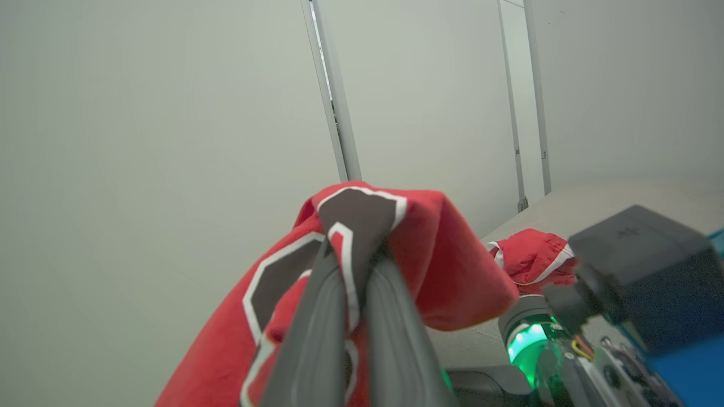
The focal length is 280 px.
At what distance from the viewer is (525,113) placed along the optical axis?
4.140ft

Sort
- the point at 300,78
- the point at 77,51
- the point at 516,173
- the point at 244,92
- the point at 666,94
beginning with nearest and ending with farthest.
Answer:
the point at 77,51 → the point at 244,92 → the point at 300,78 → the point at 666,94 → the point at 516,173

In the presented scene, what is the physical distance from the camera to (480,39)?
1.19 meters

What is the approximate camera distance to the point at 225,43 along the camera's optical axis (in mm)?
584

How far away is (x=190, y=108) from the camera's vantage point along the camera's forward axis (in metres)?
0.55

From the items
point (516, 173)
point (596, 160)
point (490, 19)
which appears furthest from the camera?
point (516, 173)

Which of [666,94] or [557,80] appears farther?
[557,80]

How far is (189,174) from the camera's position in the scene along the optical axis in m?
0.55

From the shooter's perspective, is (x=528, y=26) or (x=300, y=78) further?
(x=528, y=26)

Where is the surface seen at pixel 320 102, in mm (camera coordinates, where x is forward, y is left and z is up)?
(734, 111, 251)

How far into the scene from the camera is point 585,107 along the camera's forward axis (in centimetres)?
105.6

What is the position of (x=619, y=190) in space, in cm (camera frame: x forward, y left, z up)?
(85.8, -82.8, 1.9)

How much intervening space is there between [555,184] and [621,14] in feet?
2.19

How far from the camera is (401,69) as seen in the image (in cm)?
90.5

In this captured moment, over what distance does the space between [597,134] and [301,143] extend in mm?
1137

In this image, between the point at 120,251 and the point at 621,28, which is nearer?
the point at 120,251

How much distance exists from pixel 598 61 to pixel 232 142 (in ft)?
4.18

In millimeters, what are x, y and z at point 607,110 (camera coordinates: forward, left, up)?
(1001, -921, 325)

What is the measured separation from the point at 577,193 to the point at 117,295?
1278 millimetres

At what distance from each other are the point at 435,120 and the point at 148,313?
3.264ft

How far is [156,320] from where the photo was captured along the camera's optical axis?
1.711 ft

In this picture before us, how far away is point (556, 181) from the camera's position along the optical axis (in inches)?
48.26

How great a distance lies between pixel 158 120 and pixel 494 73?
1338mm
